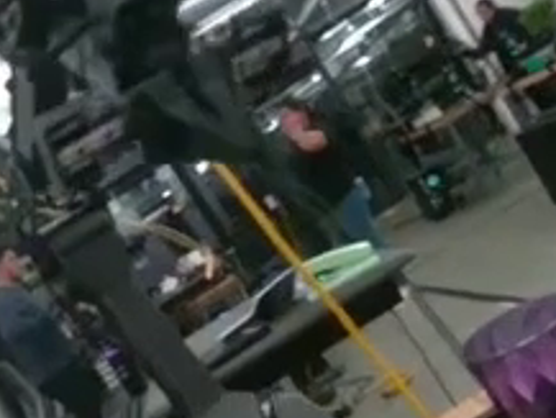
Measured from the camera, the point at 549,201 is 19.0 feet away.
The point at 183,67 lies at roughly 1.8 feet from the camera.
The range from the camera to the point at 157,329 is 2.6 feet.
From the lens, the point at 155,373 is about 2.5 feet away.
Along the camera's viewing axis, the point at 231,321 is 4.7 feet out.
The point at 329,337 has a depth from the camera of 3.9 feet.
